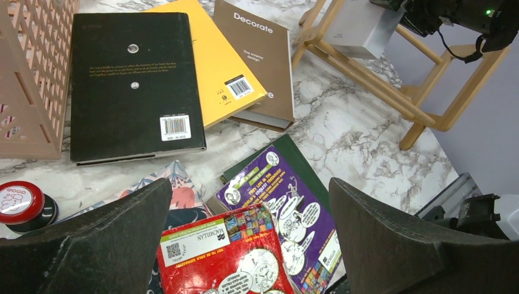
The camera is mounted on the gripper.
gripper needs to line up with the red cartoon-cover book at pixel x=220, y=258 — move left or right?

left

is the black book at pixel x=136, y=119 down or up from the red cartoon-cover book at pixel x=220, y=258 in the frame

up

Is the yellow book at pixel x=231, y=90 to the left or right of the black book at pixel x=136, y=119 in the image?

right

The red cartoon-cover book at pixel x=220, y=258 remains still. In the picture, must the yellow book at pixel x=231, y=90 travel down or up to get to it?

down

